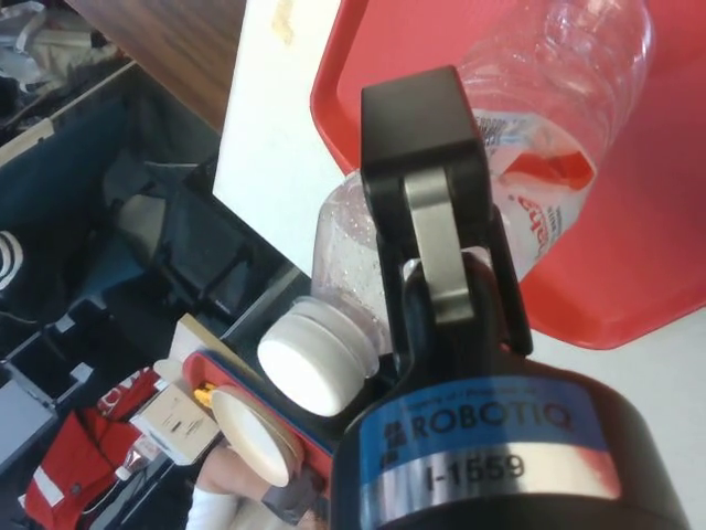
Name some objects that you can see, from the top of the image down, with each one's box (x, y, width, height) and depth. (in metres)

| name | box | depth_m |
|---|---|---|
| red tray | [311, 0, 395, 349] | 0.397 |
| red tray | [183, 352, 149, 133] | 1.313 |
| red bag | [25, 368, 134, 162] | 2.682 |
| small white box | [131, 385, 89, 81] | 1.387 |

